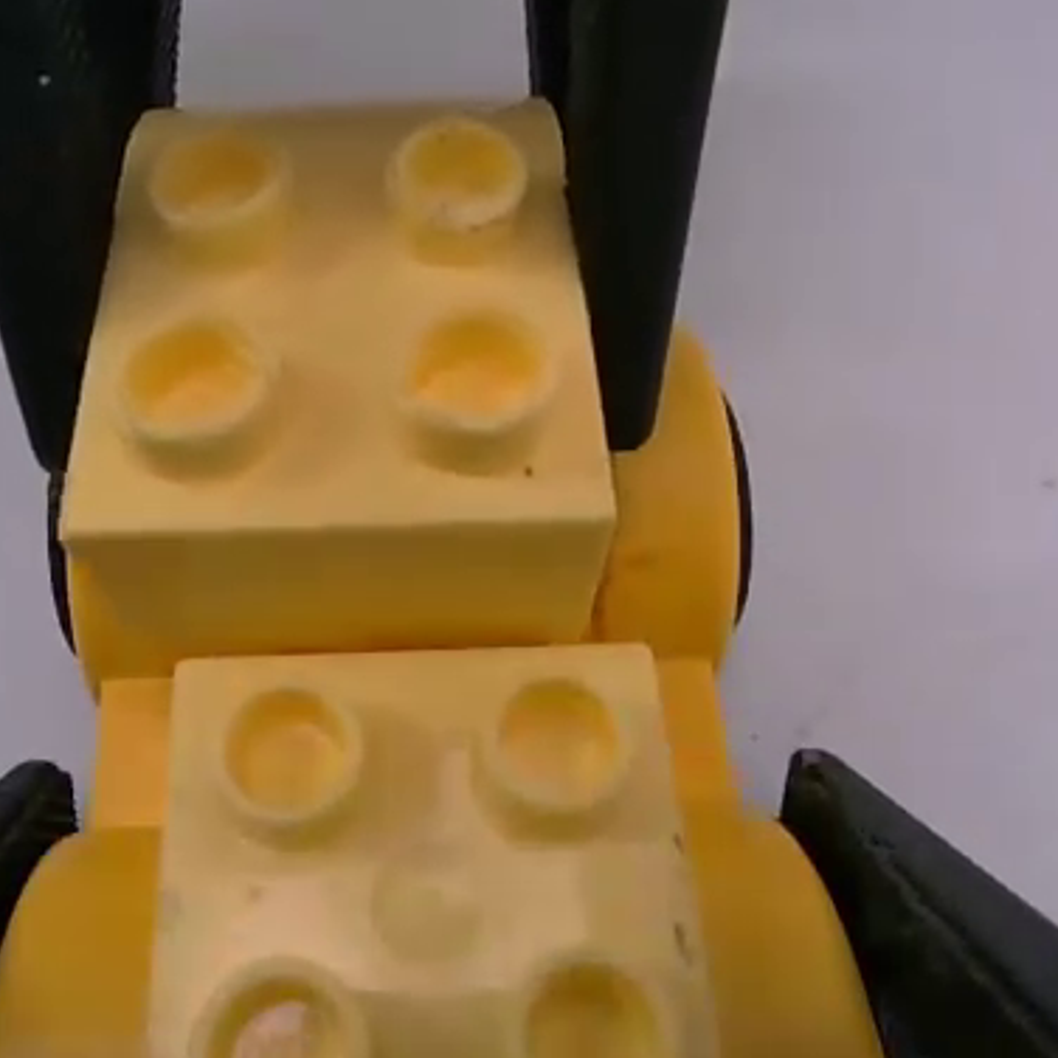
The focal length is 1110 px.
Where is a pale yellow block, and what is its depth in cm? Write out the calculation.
Position in the image: (426, 870)
Edge pixels: (164, 862), (687, 862)
Span in the image = 687 - 164 = 523 px
Actual span ≈ 3.1 cm
Depth = focal length × actual span / span in the image = 1110 × 3.1 / 523 = 6.6 cm
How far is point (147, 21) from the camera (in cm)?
9.5
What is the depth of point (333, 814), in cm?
6.5
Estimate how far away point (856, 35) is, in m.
0.176
